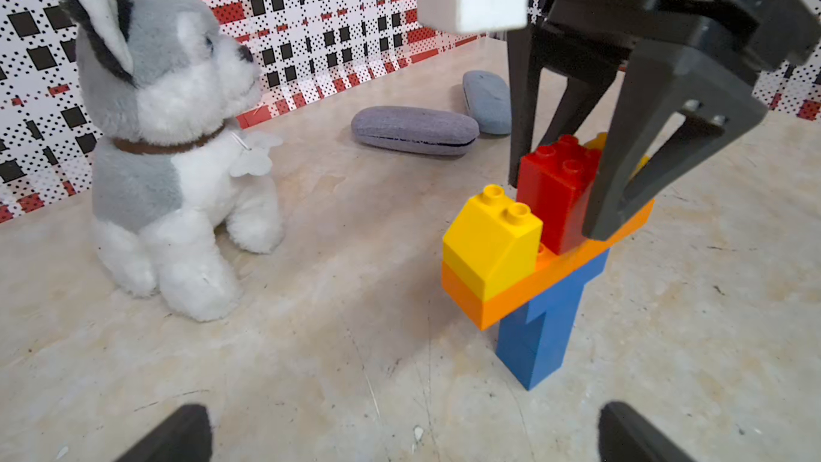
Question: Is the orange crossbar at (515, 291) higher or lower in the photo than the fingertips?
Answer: In the photo, the orange crossbar at (515, 291) appears higher than the fingertips.

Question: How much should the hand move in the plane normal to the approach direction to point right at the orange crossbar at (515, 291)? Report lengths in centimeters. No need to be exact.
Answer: The gripper should go 6 centimeters to the right and 4 centimeters down.

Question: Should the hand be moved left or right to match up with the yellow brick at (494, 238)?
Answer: Right!

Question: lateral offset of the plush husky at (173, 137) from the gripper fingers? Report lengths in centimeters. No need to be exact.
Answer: From here, 16 centimeters to the left.

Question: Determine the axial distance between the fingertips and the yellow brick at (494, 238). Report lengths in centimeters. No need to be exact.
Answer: Around 9 centimeters to go.

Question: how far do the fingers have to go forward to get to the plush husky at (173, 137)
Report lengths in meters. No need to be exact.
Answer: The plush husky at (173, 137): 0.20 meters.

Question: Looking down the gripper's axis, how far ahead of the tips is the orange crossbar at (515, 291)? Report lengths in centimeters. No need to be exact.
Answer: 9 centimeters forward.

